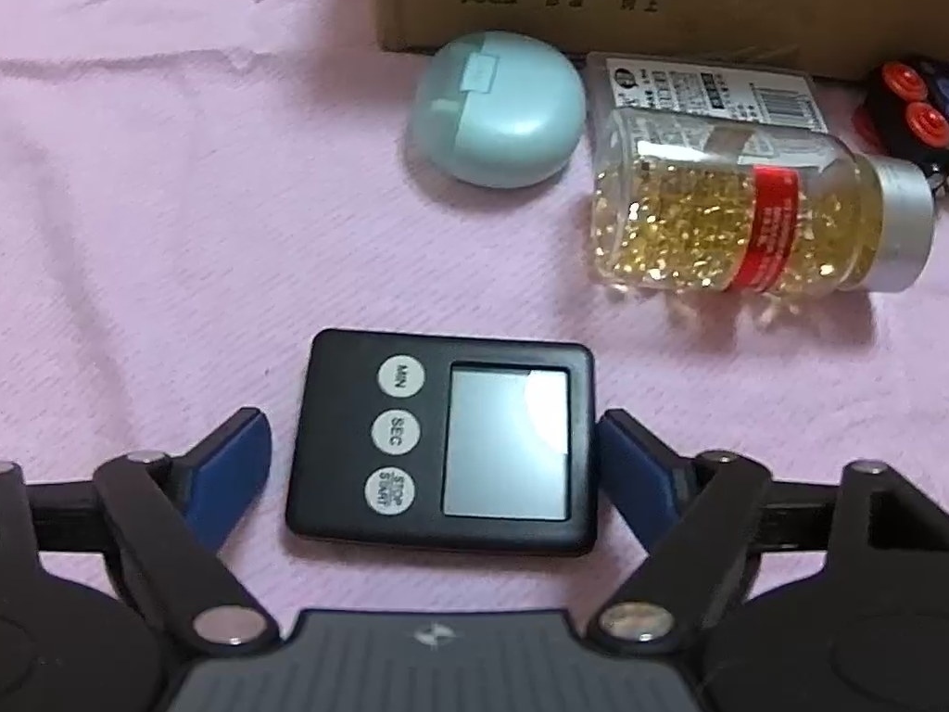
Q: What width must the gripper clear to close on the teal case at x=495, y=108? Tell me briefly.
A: Approximately 5.0 centimetres.
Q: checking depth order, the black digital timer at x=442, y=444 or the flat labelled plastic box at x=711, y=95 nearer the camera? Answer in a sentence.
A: The black digital timer is closer to the camera.
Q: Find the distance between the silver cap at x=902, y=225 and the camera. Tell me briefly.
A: 15.0 centimetres, roughly.
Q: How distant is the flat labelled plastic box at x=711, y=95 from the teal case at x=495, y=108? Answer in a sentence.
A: I'd say 7.8 centimetres.
